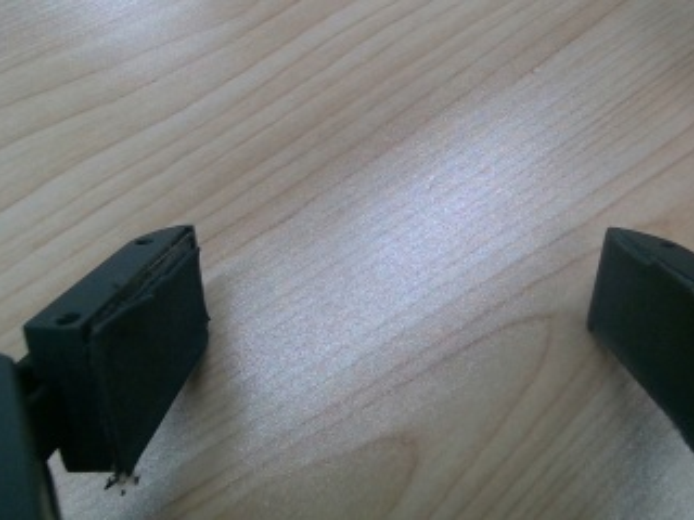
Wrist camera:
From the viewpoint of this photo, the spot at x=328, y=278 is 11.0 cm away.
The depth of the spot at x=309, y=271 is 11.1 cm.
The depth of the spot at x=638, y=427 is 9.6 cm.
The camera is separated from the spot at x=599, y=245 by 11.2 cm.
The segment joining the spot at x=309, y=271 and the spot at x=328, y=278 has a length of 0.5 cm.
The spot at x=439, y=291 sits 10.8 cm from the camera.
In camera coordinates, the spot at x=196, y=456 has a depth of 9.6 cm.
